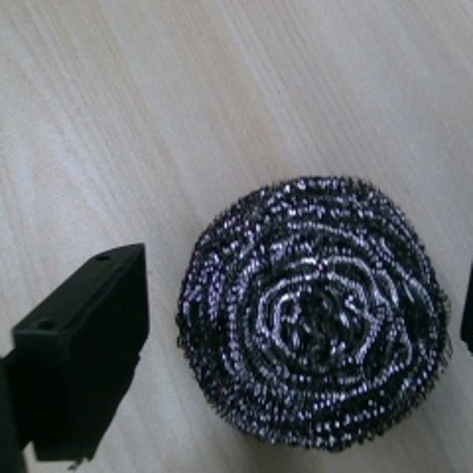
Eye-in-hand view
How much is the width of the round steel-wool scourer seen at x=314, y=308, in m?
approx. 0.054 metres

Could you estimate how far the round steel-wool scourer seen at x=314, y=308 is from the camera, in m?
approx. 0.083 metres

